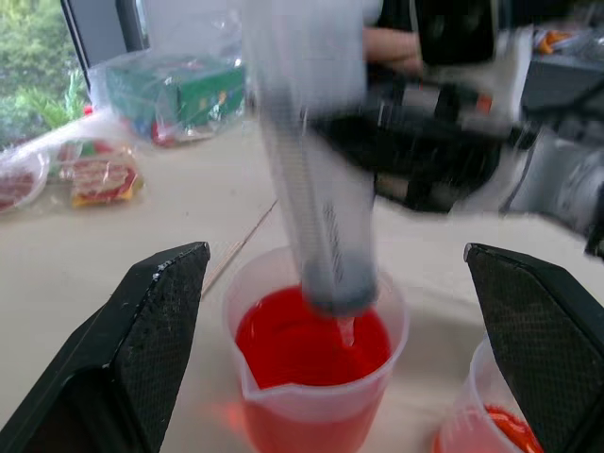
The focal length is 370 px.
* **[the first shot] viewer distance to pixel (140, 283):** 7.1 centimetres.
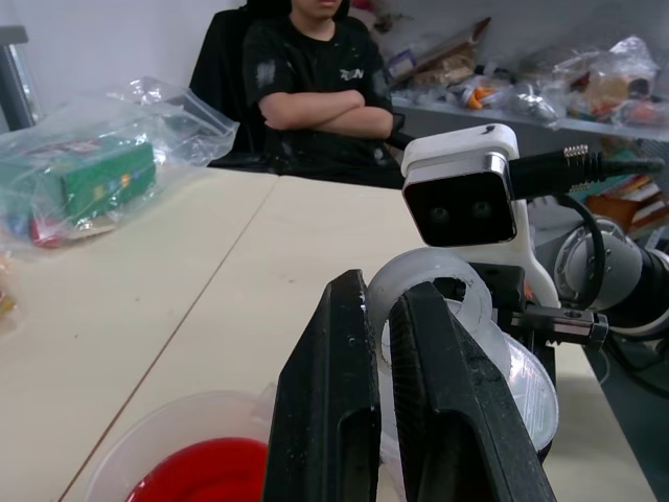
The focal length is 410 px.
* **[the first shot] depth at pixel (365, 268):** 16.9 centimetres.
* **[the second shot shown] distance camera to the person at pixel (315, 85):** 100.3 centimetres.
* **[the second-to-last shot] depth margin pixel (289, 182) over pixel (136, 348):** 7.6 centimetres.
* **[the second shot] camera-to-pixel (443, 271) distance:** 9.3 centimetres.
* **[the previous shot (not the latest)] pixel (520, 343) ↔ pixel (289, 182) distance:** 8.9 centimetres.
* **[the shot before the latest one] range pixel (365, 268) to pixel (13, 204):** 38.7 centimetres.
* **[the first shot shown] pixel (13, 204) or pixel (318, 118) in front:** Pixel (318, 118).
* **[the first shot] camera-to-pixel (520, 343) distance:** 7.7 centimetres.
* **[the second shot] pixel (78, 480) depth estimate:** 25.5 centimetres.
